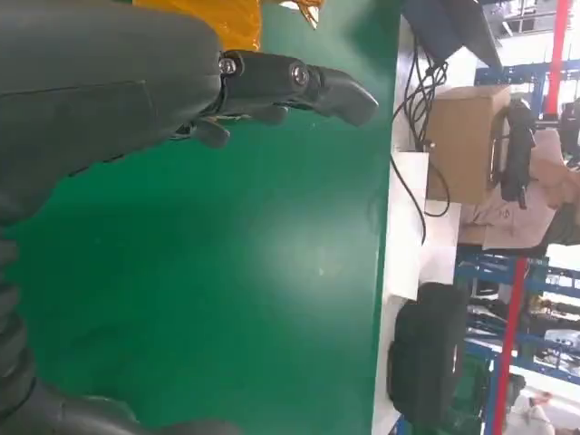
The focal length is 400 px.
sensor-to-point at (508, 163) distance (inches) ... 31.9
sensor-to-point at (174, 149) distance (inches) ... 11.6
sensor-to-point at (33, 312) distance (inches) ... 8.8
sensor-to-point at (502, 176) distance (inches) ... 32.8
sensor-to-point at (67, 384) distance (inches) ... 9.7
sensor-to-point at (41, 349) distance (inches) ... 9.0
true distance the point at (174, 149) to the point at (41, 349) (inches) ... 6.2
line length the point at (67, 384) to the point at (33, 312) (inches) ... 2.2
